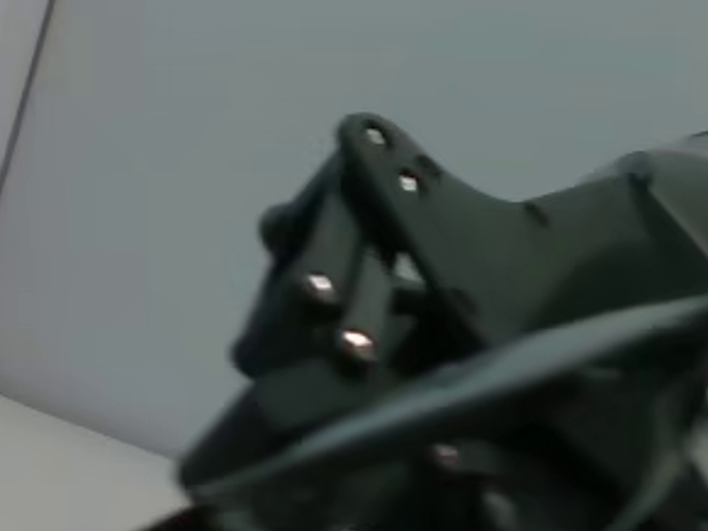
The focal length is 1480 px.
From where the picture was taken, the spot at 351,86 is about 76.4 centimetres away.
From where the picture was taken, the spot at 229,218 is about 78.5 centimetres away.
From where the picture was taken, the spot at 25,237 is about 81.3 centimetres away.
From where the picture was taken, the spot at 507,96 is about 74.5 centimetres away.
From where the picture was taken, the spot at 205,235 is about 78.9 centimetres away.
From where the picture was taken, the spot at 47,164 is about 80.7 centimetres away.
